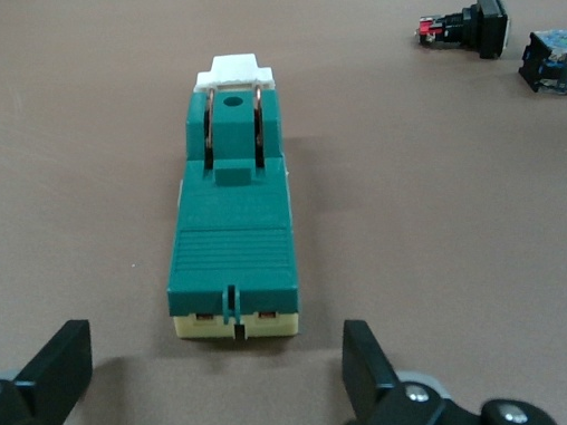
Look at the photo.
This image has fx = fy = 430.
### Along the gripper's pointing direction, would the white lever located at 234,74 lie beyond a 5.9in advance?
no

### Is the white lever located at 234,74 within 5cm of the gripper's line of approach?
no

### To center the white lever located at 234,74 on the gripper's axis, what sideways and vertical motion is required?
0.2in to the right, then 4.4in up

